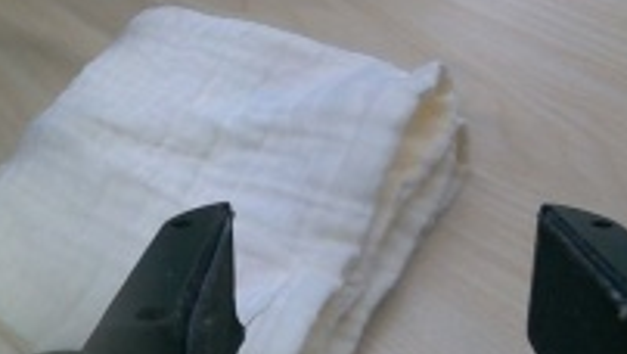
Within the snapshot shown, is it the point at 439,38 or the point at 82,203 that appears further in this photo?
the point at 439,38

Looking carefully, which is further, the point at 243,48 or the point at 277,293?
the point at 243,48

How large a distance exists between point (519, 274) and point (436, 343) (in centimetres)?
3.2

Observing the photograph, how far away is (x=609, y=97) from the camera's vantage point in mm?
231

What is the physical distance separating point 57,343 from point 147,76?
94 millimetres

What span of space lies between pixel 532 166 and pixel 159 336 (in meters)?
0.172

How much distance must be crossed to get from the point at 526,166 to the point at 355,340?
3.29 inches

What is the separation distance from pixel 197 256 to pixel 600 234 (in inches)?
2.08

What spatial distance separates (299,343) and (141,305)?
9.2 centimetres

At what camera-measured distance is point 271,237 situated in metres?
0.188

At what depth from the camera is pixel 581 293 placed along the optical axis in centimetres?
8.3

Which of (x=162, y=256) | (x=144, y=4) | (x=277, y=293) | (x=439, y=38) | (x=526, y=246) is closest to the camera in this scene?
(x=162, y=256)

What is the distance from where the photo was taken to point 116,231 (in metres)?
0.197

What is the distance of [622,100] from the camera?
229mm

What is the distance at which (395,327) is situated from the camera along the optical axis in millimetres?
186

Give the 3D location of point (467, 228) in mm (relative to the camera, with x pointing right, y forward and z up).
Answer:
(47, 205, -16)

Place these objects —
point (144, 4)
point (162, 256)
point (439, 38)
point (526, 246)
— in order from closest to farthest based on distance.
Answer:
1. point (162, 256)
2. point (526, 246)
3. point (439, 38)
4. point (144, 4)

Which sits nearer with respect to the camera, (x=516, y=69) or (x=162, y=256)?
(x=162, y=256)

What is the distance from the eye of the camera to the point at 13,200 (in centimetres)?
20.9

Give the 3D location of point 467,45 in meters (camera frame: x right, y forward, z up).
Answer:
(0.059, 0.260, 0.050)

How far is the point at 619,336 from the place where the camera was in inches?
2.92

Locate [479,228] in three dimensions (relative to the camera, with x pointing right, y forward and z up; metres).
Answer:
(0.051, 0.204, -0.016)

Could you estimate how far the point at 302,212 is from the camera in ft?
0.616
